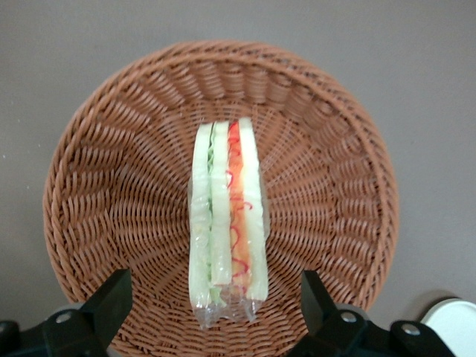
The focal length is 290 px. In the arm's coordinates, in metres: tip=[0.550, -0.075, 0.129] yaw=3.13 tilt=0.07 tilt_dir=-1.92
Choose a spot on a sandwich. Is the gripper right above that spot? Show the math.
Sandwich: pixel (227, 224)
Spot straight below the gripper: (219, 270)
Error right in the image: about 0.005 m
Error up in the image: about 0.024 m
Image right, in the arm's axes = (cos(yaw), sin(yaw)) = (cos(3.13), sin(3.13)) = (-1.000, 0.012)
Image up, in the arm's axes = (-sin(yaw), cos(yaw)) = (-0.012, -1.000)
Move = error right * image right + error up * image up = 0.005 * (-1.000, 0.012) + 0.024 * (-0.012, -1.000) = (-0.005, -0.024) m
Goal = tip + move = (0.550, -0.075) + (-0.005, -0.024) = (0.545, -0.099) m
Distance to move = sqrt((-0.005)^2 + (-0.024)^2) = 0.025 m
Lined up (within 0.02 m)? 0.025 >= 0.02, so no
